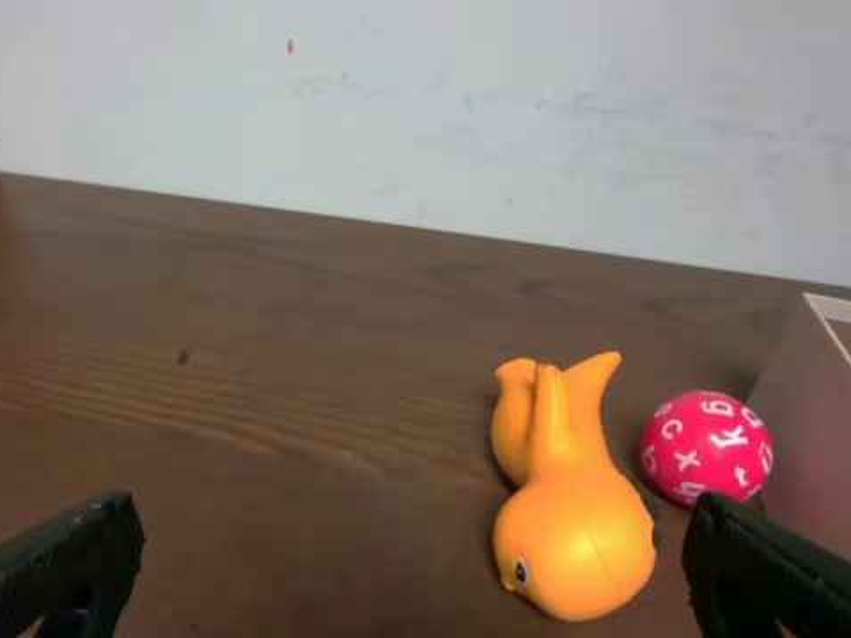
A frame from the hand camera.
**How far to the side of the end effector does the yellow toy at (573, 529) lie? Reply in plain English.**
About 7.1 cm to the right, I think.

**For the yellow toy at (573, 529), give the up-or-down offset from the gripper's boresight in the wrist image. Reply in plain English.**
Just 11.0 cm down.

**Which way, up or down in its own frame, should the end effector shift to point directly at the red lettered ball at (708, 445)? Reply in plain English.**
It's down in the gripper's frame.

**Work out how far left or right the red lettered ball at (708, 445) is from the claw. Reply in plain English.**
16.2 cm to the right or so.

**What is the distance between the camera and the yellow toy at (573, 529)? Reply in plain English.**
Somewhere near 23.7 cm.

